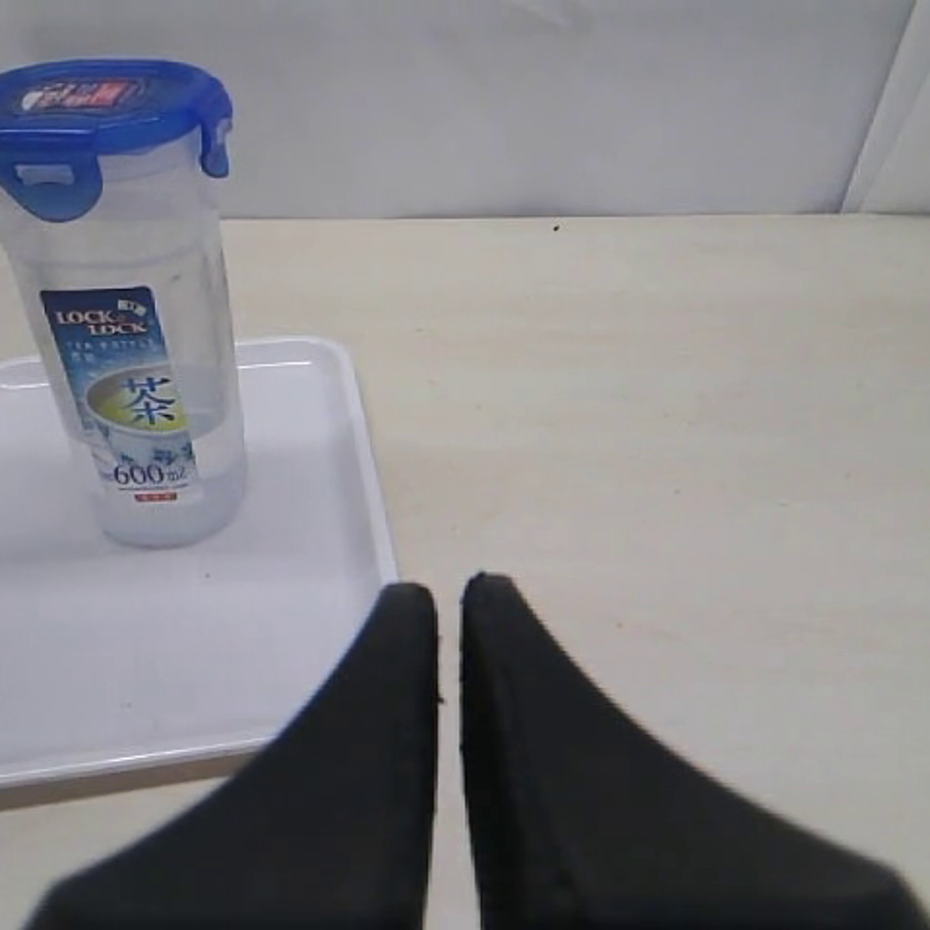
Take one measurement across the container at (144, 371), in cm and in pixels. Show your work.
Actual size: about 18.9 cm
Opposite edges: (63, 62), (242, 499)
Size in pixels = sqrt((242 - 63)^2 + (499 - 62)^2) = 472 px
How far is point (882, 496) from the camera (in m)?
0.438
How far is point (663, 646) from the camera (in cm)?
36.8
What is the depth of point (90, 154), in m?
0.275
